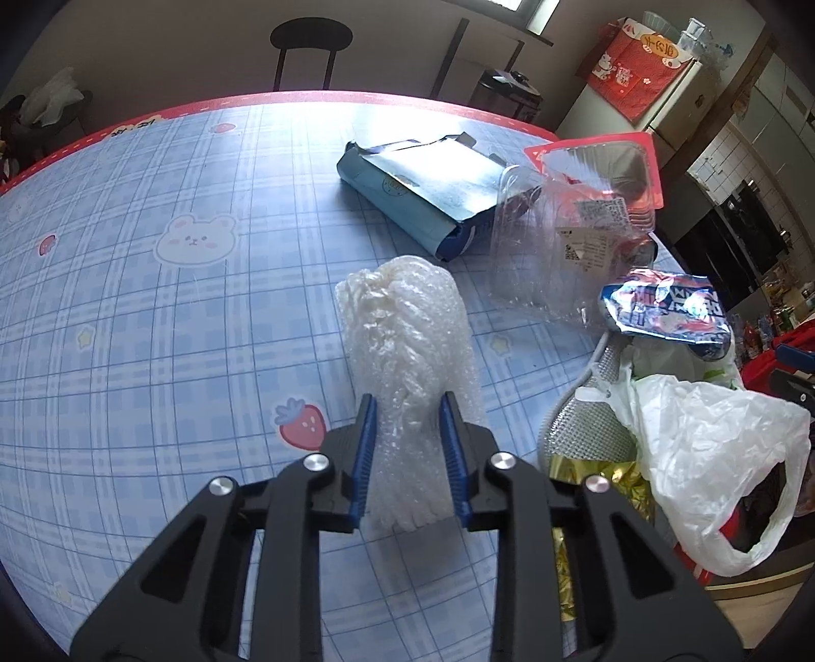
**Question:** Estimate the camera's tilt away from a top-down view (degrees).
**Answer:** Approx. 31 degrees

